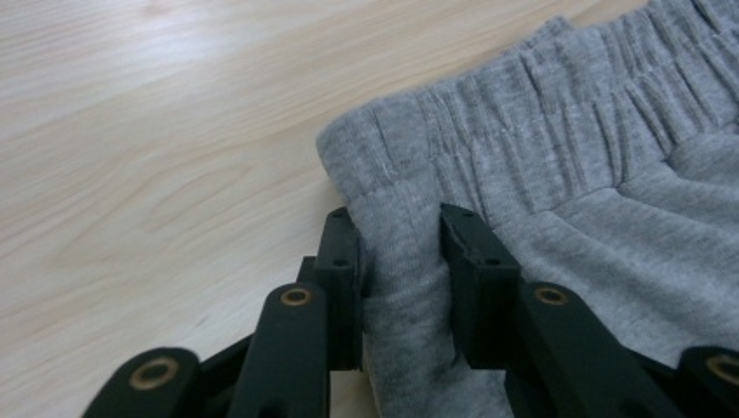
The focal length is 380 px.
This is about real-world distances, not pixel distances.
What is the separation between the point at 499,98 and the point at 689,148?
81 mm

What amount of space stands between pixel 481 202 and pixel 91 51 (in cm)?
15.7

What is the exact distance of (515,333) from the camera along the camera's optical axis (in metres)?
0.075

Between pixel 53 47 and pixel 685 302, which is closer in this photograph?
pixel 685 302

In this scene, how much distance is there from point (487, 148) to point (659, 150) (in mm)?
79

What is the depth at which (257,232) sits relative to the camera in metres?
0.125

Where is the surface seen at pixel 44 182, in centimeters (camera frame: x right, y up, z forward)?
(-10.7, 0.9, 12.4)

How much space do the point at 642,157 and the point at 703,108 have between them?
0.043 meters

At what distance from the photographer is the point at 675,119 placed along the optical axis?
15.3 cm

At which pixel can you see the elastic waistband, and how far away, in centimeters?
[539,131], 14.4 centimeters

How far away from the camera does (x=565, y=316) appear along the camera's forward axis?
2.58 inches

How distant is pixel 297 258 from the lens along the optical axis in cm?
12.3

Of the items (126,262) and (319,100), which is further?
(319,100)

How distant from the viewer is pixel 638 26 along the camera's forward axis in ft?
0.562

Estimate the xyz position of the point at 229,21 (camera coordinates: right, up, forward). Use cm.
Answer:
(-5.8, 7.7, 15.5)

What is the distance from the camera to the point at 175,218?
0.124 m

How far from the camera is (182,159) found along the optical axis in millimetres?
131
